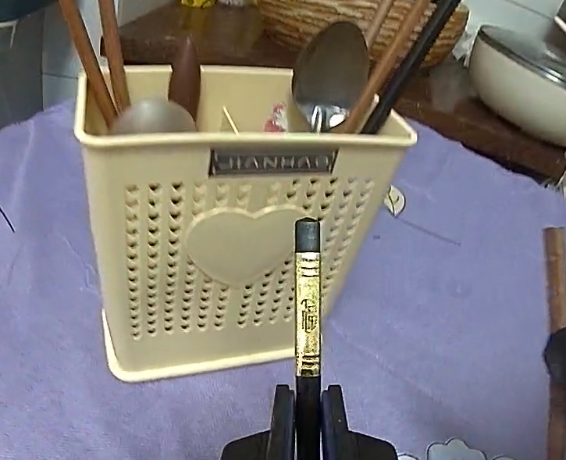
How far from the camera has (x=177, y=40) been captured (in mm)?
733

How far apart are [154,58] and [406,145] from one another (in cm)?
63.1

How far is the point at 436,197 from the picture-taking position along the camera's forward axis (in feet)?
1.538

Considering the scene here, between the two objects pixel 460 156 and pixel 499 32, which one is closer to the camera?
pixel 460 156

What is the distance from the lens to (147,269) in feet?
0.670

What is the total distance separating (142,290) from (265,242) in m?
0.061

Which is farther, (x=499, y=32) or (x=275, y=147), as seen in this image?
(x=499, y=32)

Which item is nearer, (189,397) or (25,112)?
(189,397)

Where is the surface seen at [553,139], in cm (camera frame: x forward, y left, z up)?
(69.0, -43.9, 15.8)

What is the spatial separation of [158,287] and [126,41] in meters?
0.631

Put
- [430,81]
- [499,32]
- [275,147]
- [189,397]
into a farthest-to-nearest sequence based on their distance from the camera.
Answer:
[430,81]
[499,32]
[189,397]
[275,147]

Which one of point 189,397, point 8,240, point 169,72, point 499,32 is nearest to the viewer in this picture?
point 169,72

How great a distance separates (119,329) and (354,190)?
135 millimetres

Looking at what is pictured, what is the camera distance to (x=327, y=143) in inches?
7.38

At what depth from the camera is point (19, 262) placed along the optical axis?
30.0cm

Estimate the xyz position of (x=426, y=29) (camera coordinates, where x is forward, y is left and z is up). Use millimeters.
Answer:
(208, -67, 97)

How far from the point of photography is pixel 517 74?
0.646m

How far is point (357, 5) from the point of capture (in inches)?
25.58

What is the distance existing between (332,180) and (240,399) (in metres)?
0.135

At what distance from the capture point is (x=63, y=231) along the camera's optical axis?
331mm

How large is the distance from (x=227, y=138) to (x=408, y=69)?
0.099 m

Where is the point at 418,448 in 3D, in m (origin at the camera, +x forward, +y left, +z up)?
(0.251, -0.078, -0.126)

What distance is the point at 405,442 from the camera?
0.831 ft
